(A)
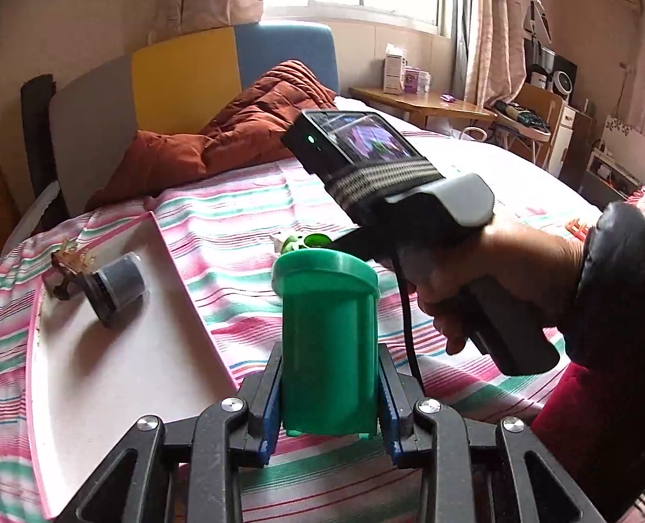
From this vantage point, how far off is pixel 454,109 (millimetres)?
around 941 mm
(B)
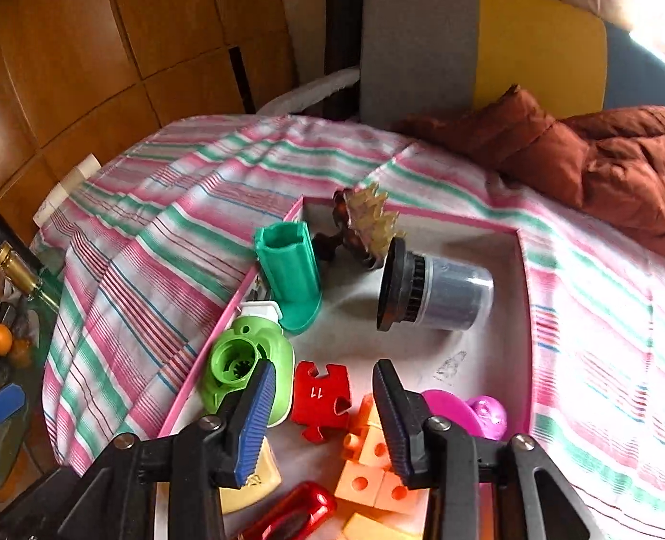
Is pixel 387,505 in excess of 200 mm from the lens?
no
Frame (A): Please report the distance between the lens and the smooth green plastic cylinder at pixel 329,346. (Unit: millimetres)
around 90 mm
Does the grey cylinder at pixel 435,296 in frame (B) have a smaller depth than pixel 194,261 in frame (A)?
yes
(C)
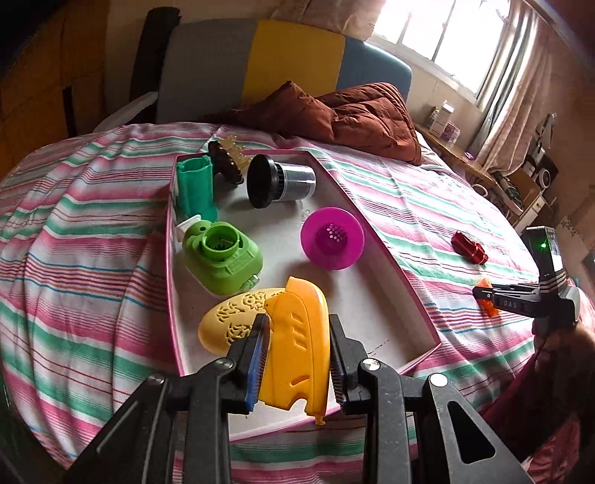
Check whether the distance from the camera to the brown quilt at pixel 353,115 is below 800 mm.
yes
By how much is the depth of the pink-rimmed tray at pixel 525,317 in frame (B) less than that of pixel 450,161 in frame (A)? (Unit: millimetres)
362 mm
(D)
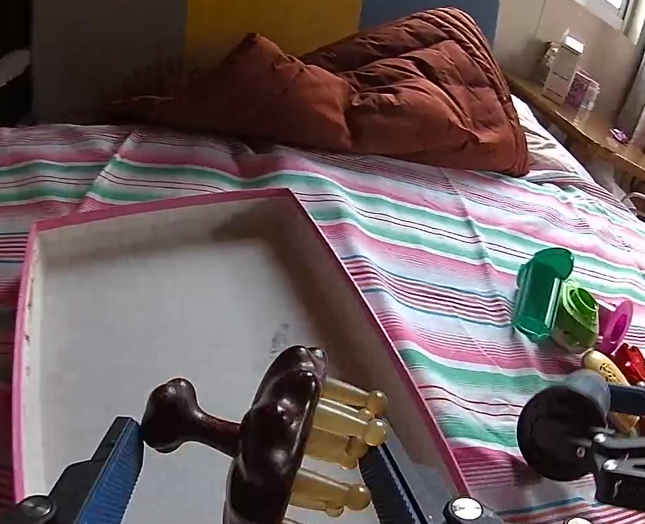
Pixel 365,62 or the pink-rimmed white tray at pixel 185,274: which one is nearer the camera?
the pink-rimmed white tray at pixel 185,274
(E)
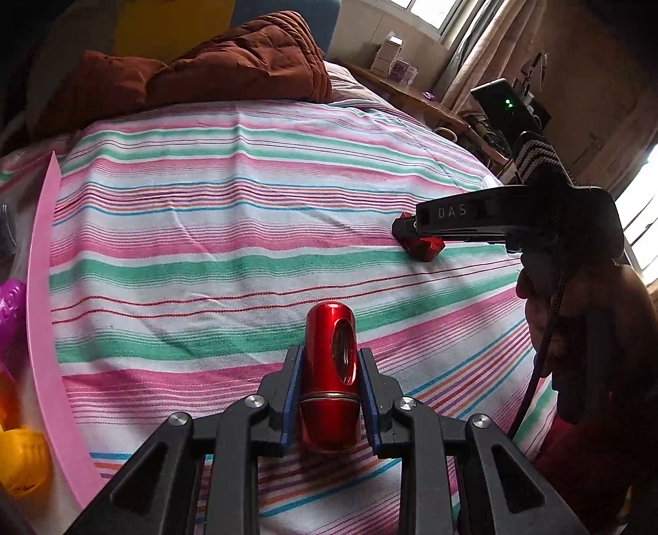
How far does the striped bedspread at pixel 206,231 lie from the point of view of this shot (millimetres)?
around 145 mm
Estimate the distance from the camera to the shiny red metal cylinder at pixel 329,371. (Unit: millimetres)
around 96 mm
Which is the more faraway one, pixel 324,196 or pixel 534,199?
pixel 324,196
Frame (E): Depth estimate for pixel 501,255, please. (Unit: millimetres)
around 274 mm
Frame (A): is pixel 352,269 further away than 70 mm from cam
yes
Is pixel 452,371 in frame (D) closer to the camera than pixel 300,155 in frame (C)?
yes
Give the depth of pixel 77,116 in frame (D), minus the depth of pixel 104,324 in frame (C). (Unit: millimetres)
693 mm
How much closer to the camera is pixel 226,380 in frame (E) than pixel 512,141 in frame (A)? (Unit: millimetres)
1399 mm
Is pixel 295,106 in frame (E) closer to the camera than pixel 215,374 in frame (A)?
no
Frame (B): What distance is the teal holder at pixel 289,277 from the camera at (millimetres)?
around 189 mm
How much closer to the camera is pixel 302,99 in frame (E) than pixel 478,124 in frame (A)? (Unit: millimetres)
733 mm
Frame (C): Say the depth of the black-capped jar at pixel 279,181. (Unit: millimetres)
around 221 mm
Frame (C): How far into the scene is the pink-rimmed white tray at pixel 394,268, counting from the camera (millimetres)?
around 201 mm
